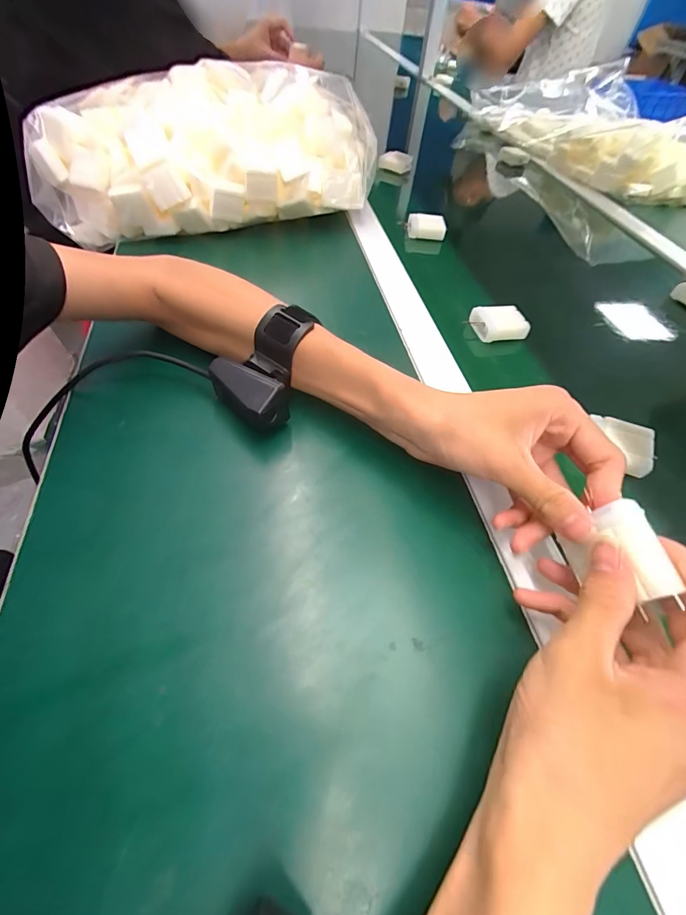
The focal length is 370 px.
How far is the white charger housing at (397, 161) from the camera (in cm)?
66.4
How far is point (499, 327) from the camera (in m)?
0.385
